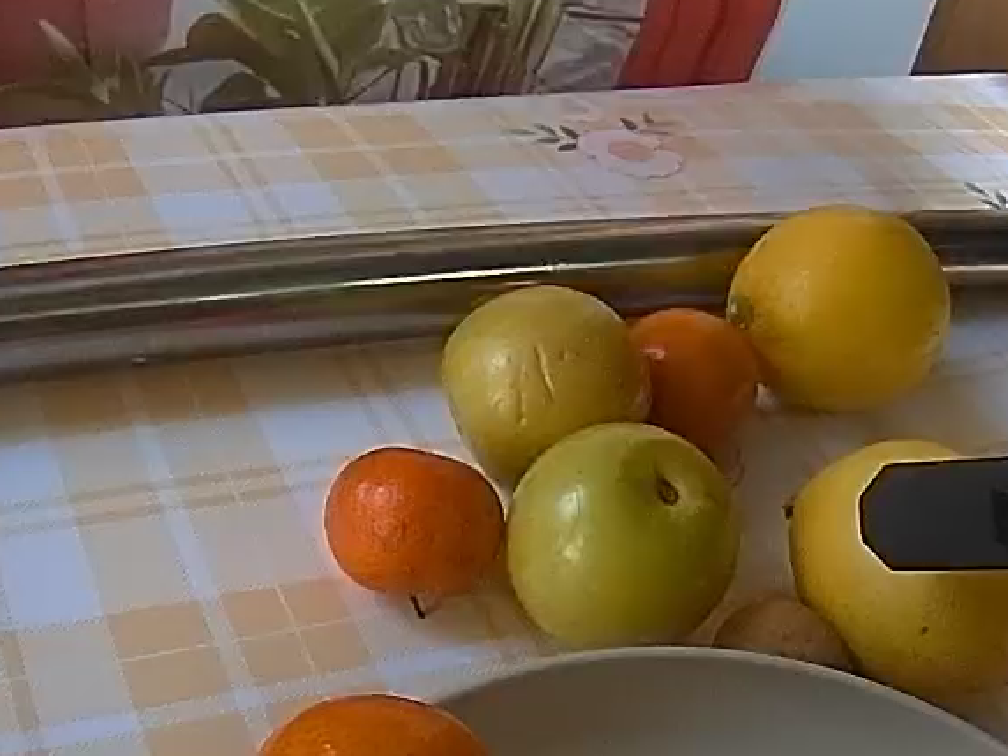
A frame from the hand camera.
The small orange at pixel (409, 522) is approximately 36 mm in width.
